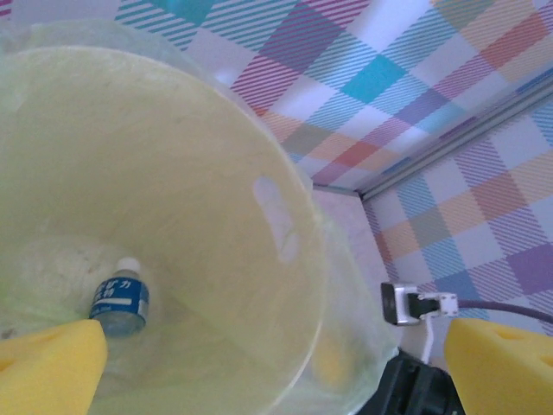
1. Sideways, where's the blue-labelled bottle compared to the fingertips? I need it in cm.
left 17.3 cm
2. 10 cm forward along the gripper axis — would that still leave it short of the blue-labelled bottle? Write 1 for yes and 0 for no.
1
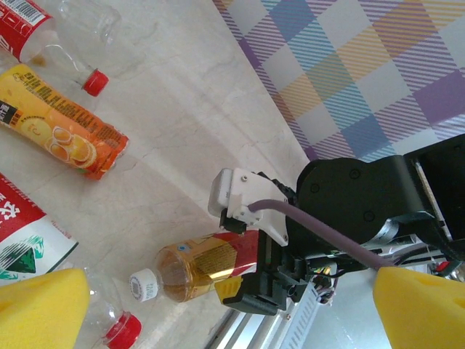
3. Sideways, where's the white cap at [142, 281] compared to the fingertips? I need it in cm.
left 8.6 cm
4. 40 cm forward along the gripper axis — would that still leave it short of the red cap at [97, 80]? Write 1 for yes and 0 for no.
0
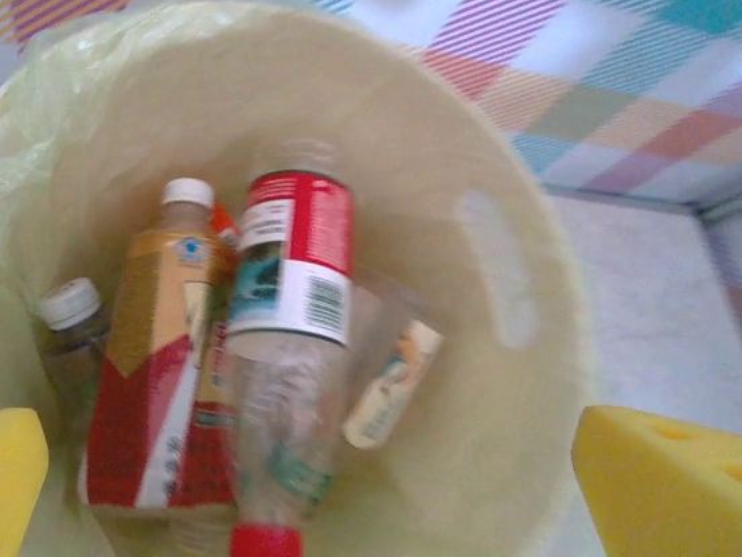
5. Sideways, where's the bin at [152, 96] compared to the fingertips? I need it in cm.
left 7.5 cm
6. 30 cm forward along the gripper axis — would that still leave it short of the white cap at [71, 302]? Write 1 for yes and 0 for no.
0
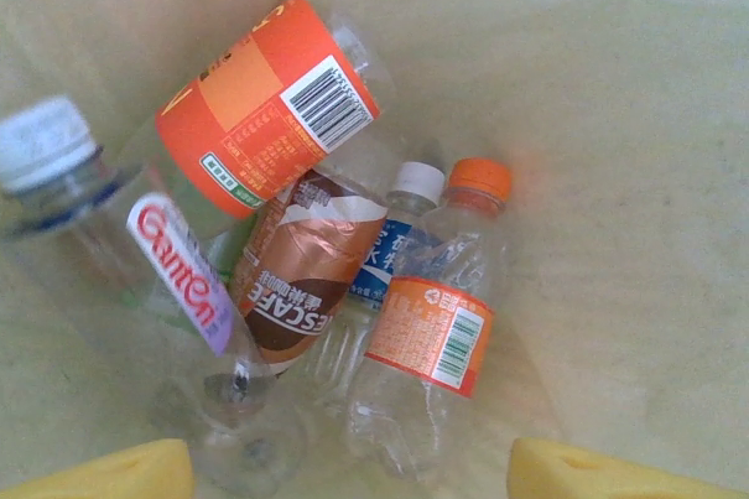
7. Sideways, where's the bin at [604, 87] compared to the fingertips? I need it in cm.
right 8.7 cm
8. 8 cm forward along the gripper axis — would that still leave it short of the orange cap? Write 1 for yes and 0 for no.
1
